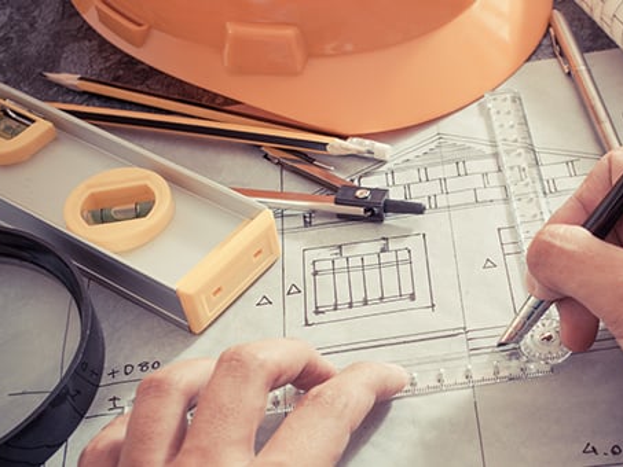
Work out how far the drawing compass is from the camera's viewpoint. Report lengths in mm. about 574mm
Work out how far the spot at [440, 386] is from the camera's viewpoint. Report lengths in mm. about 511mm
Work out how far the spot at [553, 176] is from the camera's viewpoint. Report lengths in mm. about 575mm
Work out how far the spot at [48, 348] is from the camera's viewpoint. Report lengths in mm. about 518mm
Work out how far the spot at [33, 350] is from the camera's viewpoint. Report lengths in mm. about 517mm
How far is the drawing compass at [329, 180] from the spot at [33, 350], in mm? about 141mm
